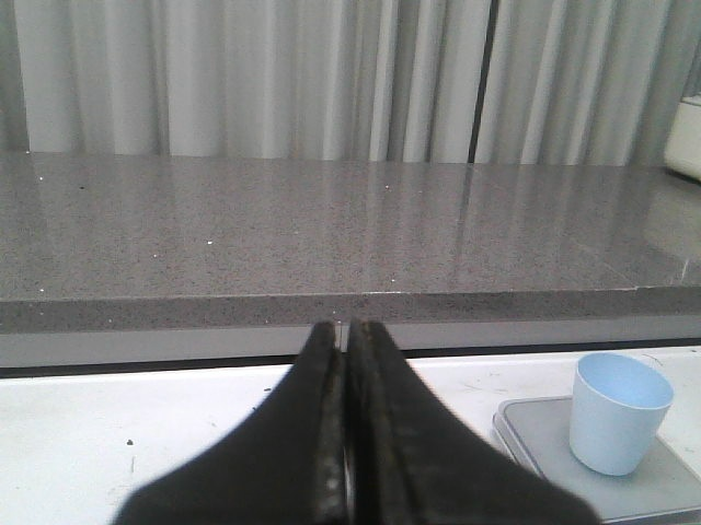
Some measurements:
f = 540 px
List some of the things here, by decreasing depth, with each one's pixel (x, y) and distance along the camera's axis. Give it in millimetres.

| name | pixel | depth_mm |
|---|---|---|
| gray tray | [662, 489] | 455 |
| light blue cup | [620, 403] | 427 |

